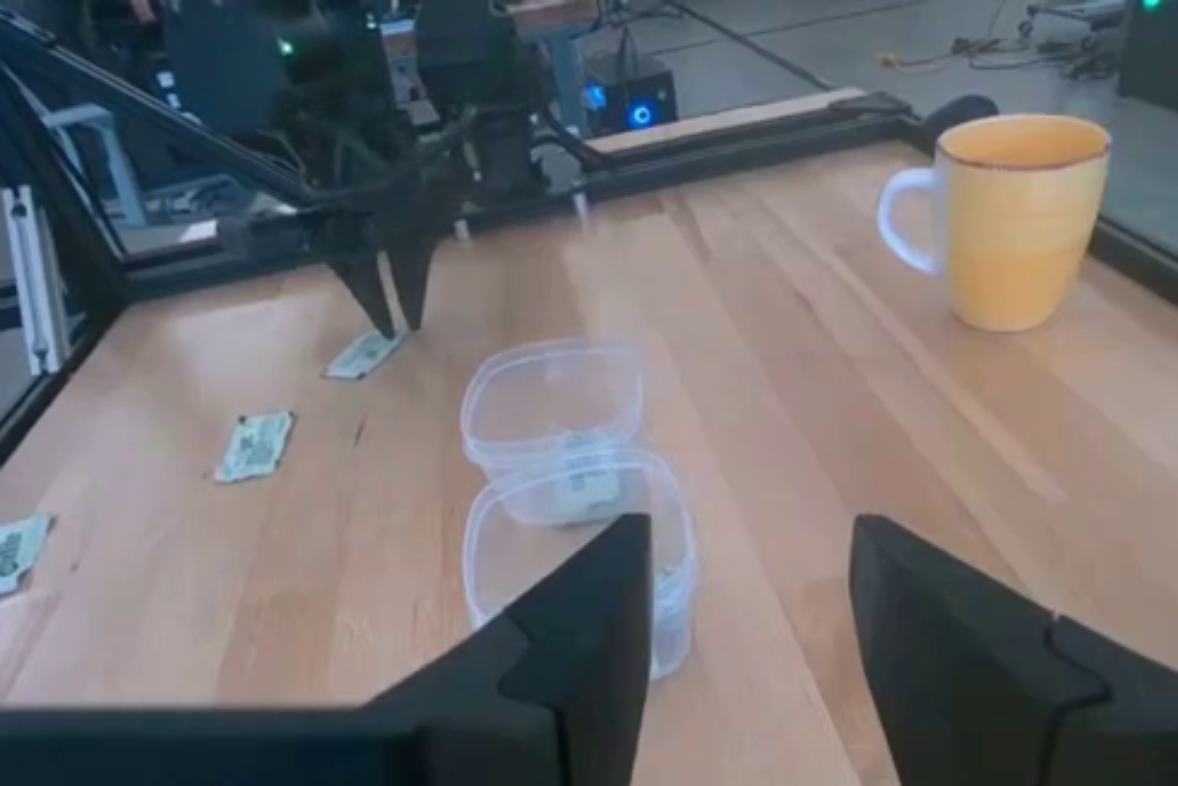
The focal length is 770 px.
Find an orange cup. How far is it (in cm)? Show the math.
Position in the image: (1013, 181)
Edge pixels: (885, 187), (1088, 238)
Span in pixels = √((1088 − 885)² + (238 − 187)²) = 209 px
Physical span ≈ 11.5 cm
Distance from the camera = focal length × physical span ÷ span in pixels = 770 × 11.5 ÷ 209 = 42.4 cm
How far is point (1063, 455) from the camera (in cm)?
37.4
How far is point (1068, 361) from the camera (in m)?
0.43
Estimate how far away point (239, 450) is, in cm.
47.1
